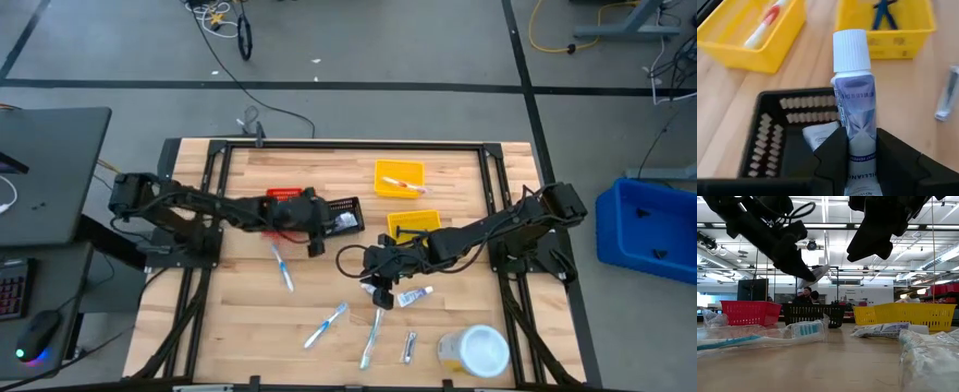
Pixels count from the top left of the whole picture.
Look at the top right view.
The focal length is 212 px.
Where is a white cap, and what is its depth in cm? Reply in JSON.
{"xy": [849, 48], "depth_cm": 9.2}
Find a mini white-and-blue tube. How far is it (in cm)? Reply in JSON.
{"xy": [853, 90], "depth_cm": 8.7}
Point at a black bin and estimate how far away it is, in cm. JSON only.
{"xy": [784, 136], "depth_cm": 23.3}
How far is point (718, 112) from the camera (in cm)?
26.7
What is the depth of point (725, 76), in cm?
30.2
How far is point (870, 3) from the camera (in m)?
0.351
